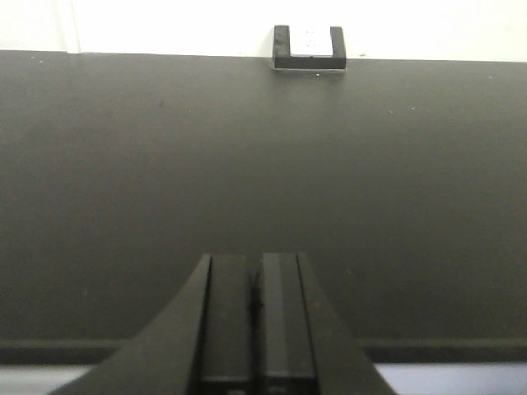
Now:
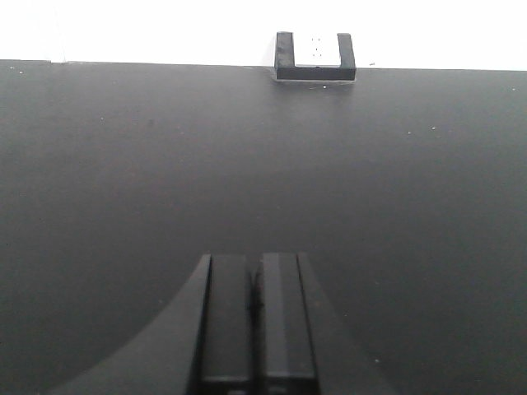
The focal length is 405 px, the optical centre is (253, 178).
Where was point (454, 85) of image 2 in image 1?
[437, 74]
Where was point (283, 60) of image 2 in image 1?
[280, 50]
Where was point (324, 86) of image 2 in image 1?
[318, 74]
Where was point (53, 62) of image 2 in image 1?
[69, 52]
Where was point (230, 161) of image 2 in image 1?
[233, 135]
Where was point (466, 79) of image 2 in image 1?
[448, 68]
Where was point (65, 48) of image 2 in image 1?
[79, 41]
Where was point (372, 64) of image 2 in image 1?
[362, 55]
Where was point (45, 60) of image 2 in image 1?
[62, 51]
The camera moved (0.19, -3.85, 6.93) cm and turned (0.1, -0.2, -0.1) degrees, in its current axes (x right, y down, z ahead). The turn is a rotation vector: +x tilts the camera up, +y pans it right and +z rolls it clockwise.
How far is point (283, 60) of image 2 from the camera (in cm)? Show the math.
Same point in image 1: (280, 50)
Lens distortion: small
Corrected for the turn = (280, 50) rotated by (-0.1, 0.2, 0.1) degrees = (282, 51)
Parallax in y = 51 − 60 = -9 px, too small to triangulate
Estimated depth ≈ 77.0 cm
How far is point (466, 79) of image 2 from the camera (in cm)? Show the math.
Same point in image 1: (448, 68)
Lens distortion: small
Corrected for the turn = (448, 68) rotated by (-0.1, 0.2, 0.1) degrees = (450, 69)
Parallax in x = 450 − 466 = -16 px
Pixels from centre = 450 − 253 = 197 px
Depth = (focal length × move right − pixels from centre × move ahead) / parallax = (405 × 0.19 − 197 × 6.93) / (-16) = (76.95 − 1365.21) / (-16) = -1288.26 / (-16) = 80.5 cm
